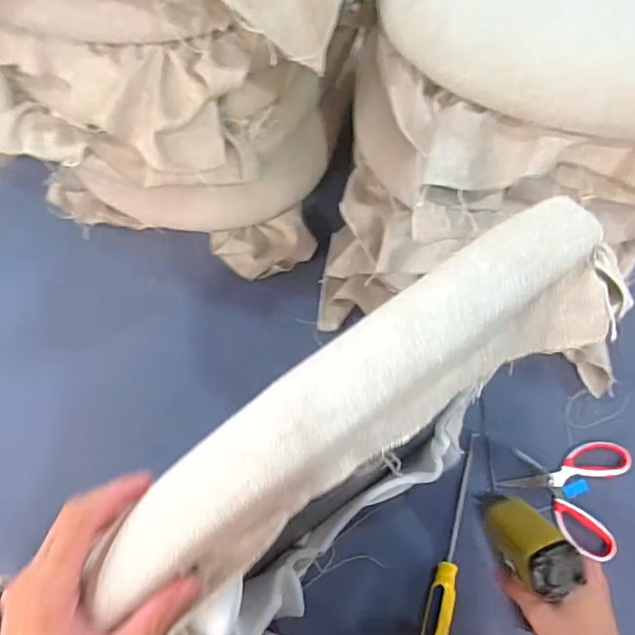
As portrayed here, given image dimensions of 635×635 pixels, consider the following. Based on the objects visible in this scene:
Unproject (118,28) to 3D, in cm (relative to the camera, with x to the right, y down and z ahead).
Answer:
(-20.5, -28.5, 60.7)

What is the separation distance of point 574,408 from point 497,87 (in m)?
0.472

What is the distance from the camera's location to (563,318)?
334mm

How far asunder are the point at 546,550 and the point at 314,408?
0.894ft

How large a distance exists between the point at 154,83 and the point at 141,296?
1.037 feet

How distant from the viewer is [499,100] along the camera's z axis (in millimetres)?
530

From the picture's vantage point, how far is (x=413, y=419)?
12.67 inches

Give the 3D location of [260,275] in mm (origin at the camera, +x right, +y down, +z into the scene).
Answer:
(-87, -52, 832)

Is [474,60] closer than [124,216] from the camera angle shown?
Yes

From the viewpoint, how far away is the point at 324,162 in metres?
0.913

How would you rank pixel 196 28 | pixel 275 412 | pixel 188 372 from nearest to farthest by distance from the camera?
1. pixel 275 412
2. pixel 196 28
3. pixel 188 372

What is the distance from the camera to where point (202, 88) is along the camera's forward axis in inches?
24.97

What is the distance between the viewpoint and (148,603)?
0.259 meters

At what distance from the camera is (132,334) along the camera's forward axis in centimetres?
81.9

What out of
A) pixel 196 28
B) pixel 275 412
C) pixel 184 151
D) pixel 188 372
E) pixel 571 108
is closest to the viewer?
pixel 275 412

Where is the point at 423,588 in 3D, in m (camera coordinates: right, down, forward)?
(0.133, 0.344, 0.625)

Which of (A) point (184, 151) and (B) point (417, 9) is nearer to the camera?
(B) point (417, 9)

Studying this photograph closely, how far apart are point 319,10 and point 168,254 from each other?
407mm

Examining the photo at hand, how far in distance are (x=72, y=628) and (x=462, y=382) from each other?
0.261 m

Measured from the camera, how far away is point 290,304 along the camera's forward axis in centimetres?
82.9

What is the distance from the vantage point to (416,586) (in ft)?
2.058

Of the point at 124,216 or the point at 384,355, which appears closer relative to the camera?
the point at 384,355

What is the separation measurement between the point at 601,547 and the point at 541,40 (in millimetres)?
586
